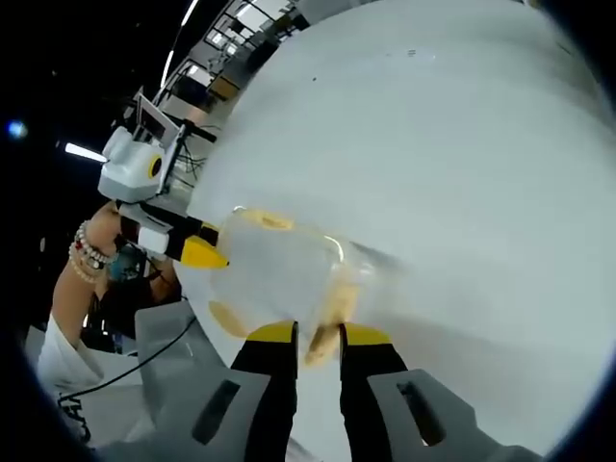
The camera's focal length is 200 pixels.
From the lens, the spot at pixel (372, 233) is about 19cm away.
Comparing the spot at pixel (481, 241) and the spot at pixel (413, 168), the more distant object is the spot at pixel (413, 168).
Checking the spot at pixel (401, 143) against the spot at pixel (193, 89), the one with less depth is the spot at pixel (401, 143).
